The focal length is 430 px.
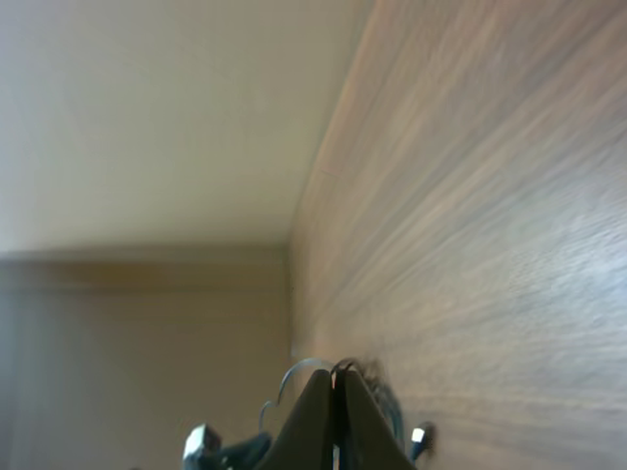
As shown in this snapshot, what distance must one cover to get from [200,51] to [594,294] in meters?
0.464

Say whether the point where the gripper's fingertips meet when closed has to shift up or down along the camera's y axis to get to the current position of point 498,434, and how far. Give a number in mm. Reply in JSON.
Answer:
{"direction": "down", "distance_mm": 78}

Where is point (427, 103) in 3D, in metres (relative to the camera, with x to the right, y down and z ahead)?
(0.085, -0.097, 0.308)

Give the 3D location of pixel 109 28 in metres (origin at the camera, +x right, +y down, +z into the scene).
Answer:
(-0.211, -0.215, 0.448)

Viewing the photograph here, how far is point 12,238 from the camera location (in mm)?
952

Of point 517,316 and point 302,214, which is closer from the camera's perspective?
point 517,316

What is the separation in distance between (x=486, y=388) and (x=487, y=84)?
17.7 cm

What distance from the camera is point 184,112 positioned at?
58.8cm

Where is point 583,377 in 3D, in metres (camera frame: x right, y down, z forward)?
(0.115, 0.061, 0.173)

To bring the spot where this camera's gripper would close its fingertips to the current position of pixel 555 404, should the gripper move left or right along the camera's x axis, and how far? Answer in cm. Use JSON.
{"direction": "right", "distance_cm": 10.7}

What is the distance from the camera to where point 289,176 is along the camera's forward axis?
0.784m

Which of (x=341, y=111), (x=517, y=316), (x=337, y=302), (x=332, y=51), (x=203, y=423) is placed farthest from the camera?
(x=203, y=423)

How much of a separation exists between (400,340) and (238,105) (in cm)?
38.6

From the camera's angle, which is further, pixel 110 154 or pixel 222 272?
pixel 222 272

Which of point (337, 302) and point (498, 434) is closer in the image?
point (498, 434)

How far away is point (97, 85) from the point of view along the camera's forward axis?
52.7cm

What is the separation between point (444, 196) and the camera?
28.7 centimetres

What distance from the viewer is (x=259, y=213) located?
0.930m

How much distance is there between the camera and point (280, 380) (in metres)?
1.008

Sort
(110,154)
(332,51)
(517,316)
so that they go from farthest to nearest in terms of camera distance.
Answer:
(110,154) → (332,51) → (517,316)

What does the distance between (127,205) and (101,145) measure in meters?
0.212

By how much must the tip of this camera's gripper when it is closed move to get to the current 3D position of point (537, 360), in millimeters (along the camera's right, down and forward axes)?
(104, 27, 106)

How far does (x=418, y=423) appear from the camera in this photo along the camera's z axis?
0.335m

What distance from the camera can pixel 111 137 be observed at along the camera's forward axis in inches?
24.82

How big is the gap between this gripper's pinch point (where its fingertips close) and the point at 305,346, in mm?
773

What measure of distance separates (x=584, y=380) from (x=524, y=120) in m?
0.125

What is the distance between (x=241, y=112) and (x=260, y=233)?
0.474 m
